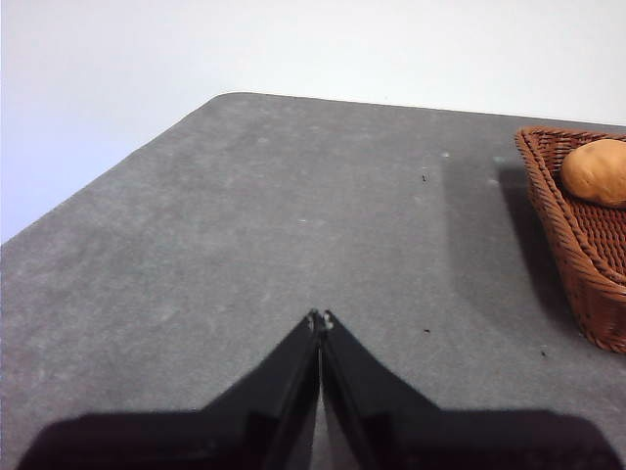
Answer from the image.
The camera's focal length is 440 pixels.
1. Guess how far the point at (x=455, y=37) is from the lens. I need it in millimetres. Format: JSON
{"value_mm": 672}
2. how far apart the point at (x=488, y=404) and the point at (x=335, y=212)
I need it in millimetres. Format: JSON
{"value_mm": 224}
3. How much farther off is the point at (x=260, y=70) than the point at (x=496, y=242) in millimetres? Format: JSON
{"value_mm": 343}
